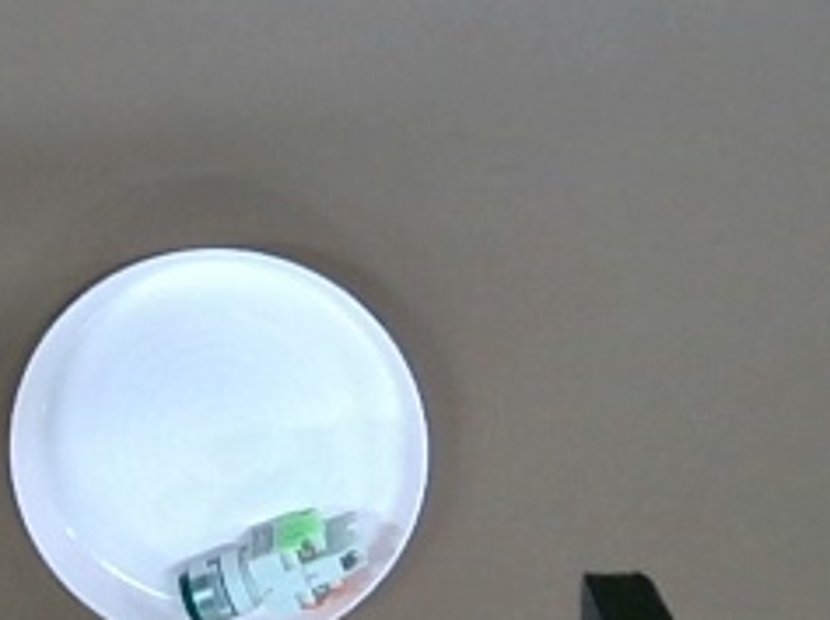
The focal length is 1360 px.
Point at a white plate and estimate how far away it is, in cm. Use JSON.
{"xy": [218, 460], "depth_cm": 60.4}
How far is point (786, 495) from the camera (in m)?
0.606
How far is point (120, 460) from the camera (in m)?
0.605
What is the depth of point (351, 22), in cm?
58.8
